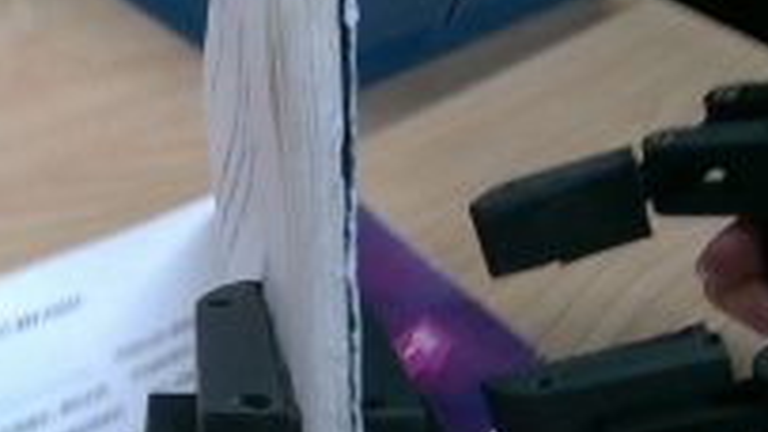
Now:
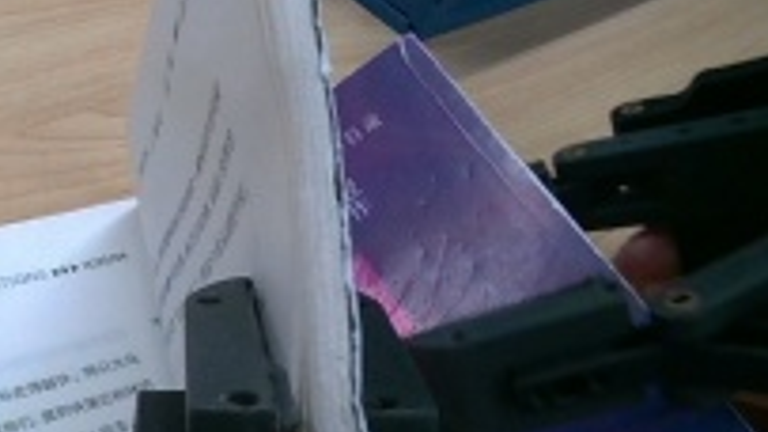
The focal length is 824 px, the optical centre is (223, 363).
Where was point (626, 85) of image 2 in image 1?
[520, 138]
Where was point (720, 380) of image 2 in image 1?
moved
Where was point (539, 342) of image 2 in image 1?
moved
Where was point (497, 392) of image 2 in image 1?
moved
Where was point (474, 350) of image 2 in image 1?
moved
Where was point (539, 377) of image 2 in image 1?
moved
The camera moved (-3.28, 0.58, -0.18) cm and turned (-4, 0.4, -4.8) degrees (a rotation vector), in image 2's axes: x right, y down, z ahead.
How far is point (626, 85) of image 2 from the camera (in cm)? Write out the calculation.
Match in image 1: (520, 138)
Lens distortion: small
With the camera's turn undone = (520, 138) rotated by (4, -0.4, 4.8) degrees = (540, 102)
Parallax in x = 540 - 626 = -86 px
Pixels from centre = 540 - 223 = 317 px
Depth = (focal length × move right - pixels from centre × move ahead) / parallax = (824 × (-3.28) - 317 × (-0.18)) / (-86) = (-2702.72 - (-57.06)) / (-86) = -2645.66 / (-86) = 30.8 cm
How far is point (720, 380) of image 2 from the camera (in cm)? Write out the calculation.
Match in image 1: it moved, so can't triangulate
Depth by eye ≈ 13.6 cm
